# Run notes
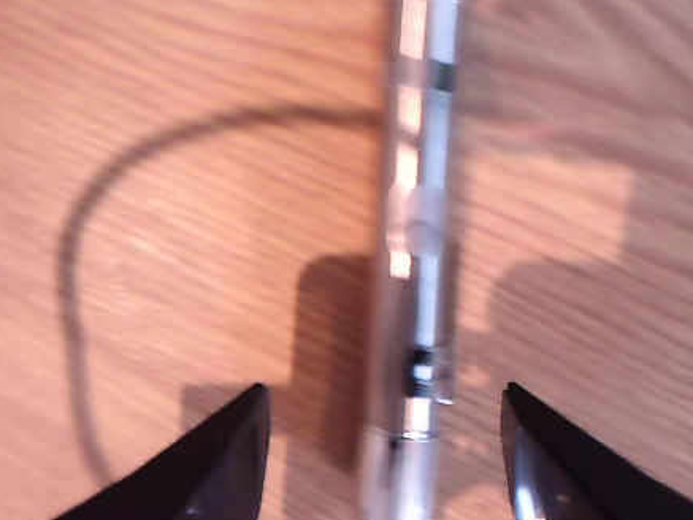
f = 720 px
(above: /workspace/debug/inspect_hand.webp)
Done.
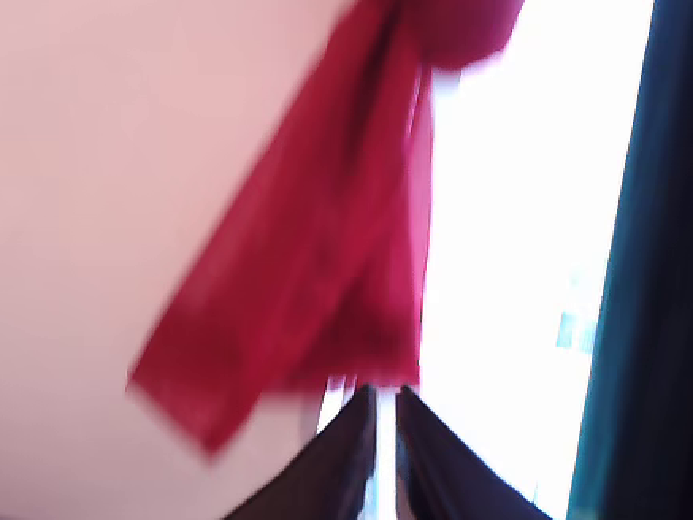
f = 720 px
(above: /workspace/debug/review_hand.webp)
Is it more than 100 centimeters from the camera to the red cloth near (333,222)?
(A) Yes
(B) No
(B) No
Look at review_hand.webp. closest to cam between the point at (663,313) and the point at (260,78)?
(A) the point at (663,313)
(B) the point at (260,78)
(A) the point at (663,313)
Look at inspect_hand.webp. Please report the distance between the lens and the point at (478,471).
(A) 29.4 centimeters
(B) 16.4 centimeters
(B) 16.4 centimeters
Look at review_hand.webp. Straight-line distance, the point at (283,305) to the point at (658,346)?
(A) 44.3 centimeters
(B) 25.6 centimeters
(B) 25.6 centimeters
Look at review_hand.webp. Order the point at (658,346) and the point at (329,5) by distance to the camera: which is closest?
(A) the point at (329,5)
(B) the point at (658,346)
(B) the point at (658,346)
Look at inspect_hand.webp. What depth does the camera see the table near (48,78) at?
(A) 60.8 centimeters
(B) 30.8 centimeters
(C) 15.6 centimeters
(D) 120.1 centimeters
(C) 15.6 centimeters
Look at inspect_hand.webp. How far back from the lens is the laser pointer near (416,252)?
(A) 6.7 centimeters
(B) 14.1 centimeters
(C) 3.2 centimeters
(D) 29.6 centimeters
(B) 14.1 centimeters
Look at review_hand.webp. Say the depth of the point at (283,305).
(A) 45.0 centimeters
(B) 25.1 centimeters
(A) 45.0 centimeters
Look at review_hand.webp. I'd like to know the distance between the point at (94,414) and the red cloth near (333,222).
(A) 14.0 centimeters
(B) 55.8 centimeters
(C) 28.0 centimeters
(C) 28.0 centimeters
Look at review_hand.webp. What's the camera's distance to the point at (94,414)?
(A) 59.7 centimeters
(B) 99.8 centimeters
(A) 59.7 centimeters
